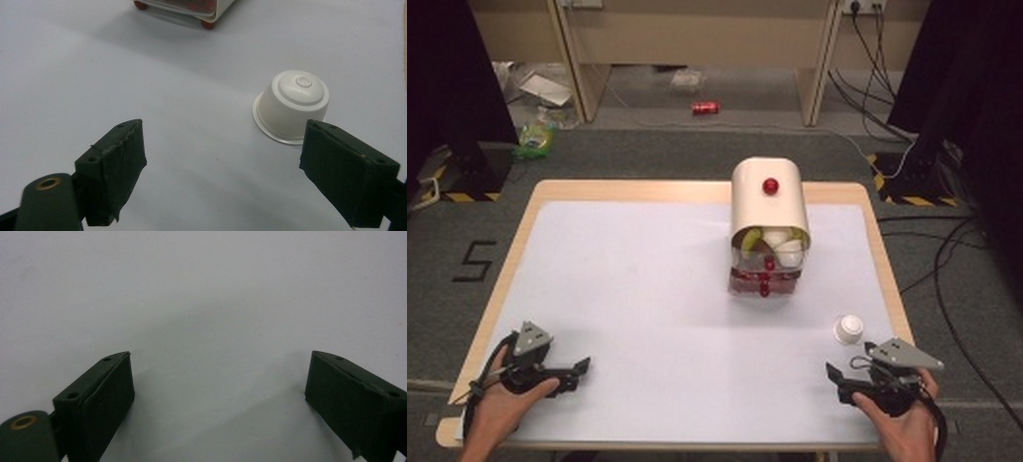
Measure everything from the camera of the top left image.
Prompt: Compute the depth of the cup at pixel column 292, row 107 in camera coordinates. I need it in cm. Reply in plain English.
Response: Approximately 12.8 centimeters.

Prompt: At what distance from the camera does pixel column 235, row 182 appear, in cm? Reply in plain English.
Response: About 13.1 centimeters.

Prompt: Order pixel column 43, row 166 and pixel column 106, row 68 by distance to the camera: which is closest? Reply in plain English.
Response: The closer one is pixel column 43, row 166.

Prompt: depth check: pixel column 168, row 139 vs pixel column 95, row 150, which is farther
Reply in plain English.
Response: Pixel column 168, row 139 is farther.

Prompt: Depth to pixel column 312, row 154, please. I need it in cm. Reply in plain English.
Response: Around 8.5 centimeters.

Prompt: How far is pixel column 317, row 153 from me, looking through this camera, in cm? Reply in plain English.
Response: 8.3 centimeters, roughly.

